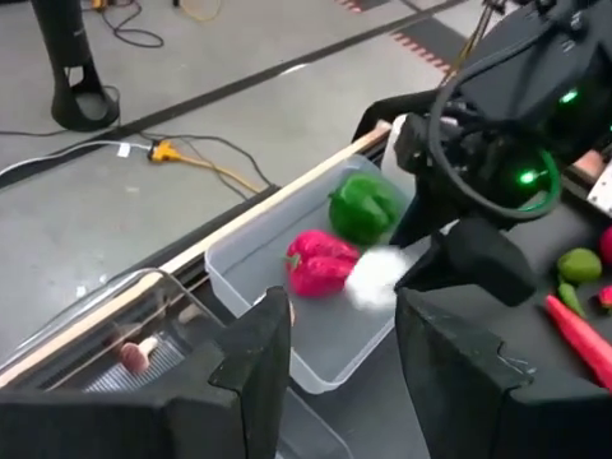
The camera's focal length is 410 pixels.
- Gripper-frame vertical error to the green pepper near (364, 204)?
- down by 8.0 centimeters
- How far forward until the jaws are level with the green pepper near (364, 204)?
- around 37.7 centimeters
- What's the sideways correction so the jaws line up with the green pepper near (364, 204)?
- right by 5.6 centimeters
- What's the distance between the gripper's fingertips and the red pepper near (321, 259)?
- around 33.3 centimeters
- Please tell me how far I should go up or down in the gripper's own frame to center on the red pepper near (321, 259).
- down by 12.2 centimeters
